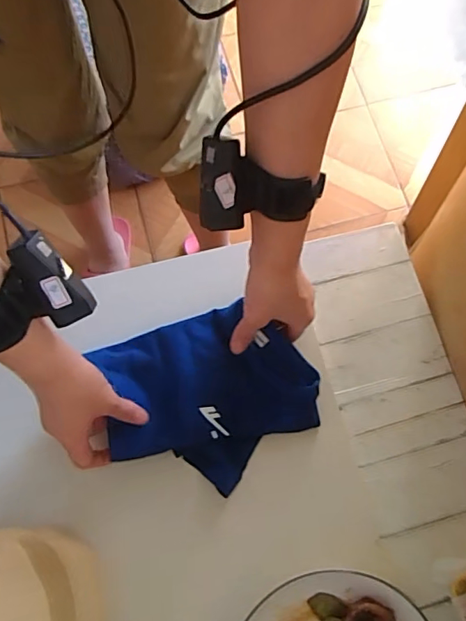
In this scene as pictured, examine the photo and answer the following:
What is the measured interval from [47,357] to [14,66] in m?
0.40

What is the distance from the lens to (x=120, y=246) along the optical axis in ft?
3.54

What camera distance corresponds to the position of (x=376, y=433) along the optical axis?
1.733ft

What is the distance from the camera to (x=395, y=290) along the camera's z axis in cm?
57.8

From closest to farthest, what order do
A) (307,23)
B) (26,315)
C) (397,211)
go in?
1. (307,23)
2. (26,315)
3. (397,211)

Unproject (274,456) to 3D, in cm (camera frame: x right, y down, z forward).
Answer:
(4.5, 15.5, 51.2)

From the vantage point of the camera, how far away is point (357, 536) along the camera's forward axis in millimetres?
484

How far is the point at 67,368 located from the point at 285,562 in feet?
0.91

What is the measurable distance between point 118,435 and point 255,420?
141mm

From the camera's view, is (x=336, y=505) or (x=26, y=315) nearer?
(x=26, y=315)

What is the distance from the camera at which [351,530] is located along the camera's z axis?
1.595 ft

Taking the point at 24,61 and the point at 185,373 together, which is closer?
the point at 185,373

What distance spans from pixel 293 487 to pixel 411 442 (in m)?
0.14

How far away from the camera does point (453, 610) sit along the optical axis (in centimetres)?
46.5

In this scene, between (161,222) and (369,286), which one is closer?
(369,286)

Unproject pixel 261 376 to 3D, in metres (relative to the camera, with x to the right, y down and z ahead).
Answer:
(0.032, 0.072, 0.528)

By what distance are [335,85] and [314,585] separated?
0.44 m

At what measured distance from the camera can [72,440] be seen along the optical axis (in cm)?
46.4

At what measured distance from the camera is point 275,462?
1.672ft

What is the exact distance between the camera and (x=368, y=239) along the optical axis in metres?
0.61

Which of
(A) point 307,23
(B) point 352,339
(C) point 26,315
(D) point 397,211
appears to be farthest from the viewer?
(D) point 397,211

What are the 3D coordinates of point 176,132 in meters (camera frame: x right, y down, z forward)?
(-0.068, -0.224, 0.661)

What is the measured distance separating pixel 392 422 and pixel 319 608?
20.4cm
